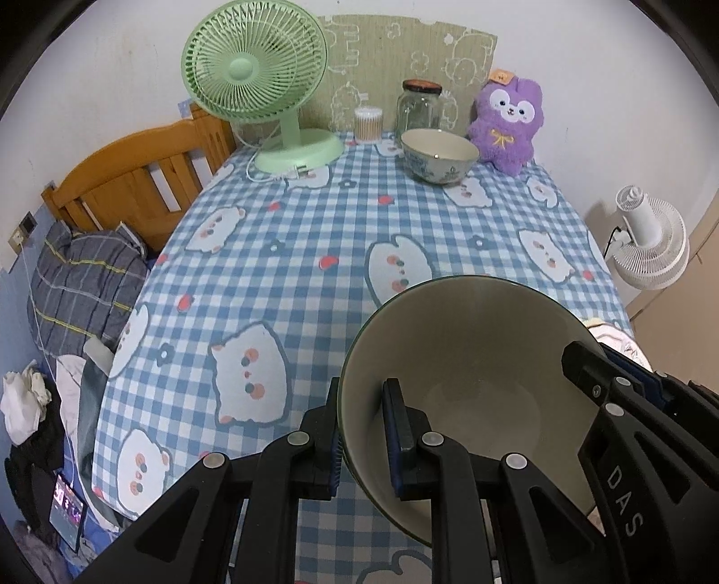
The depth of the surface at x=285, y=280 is 0.300 m.
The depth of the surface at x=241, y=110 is 0.288 m.
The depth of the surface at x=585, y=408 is 0.097 m.
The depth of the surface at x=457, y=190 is 0.397 m.
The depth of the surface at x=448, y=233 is 0.340 m.
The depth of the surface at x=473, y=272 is 0.307 m.
